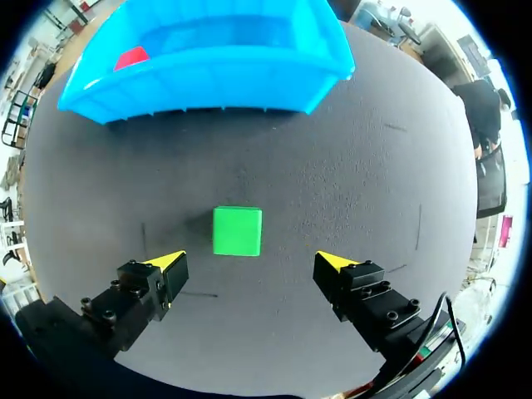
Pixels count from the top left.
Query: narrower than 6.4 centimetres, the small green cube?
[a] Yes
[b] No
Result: a
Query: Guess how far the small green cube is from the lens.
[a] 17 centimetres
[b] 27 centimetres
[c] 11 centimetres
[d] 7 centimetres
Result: c
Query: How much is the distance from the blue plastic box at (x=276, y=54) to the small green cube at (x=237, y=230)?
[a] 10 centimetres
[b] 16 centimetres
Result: a
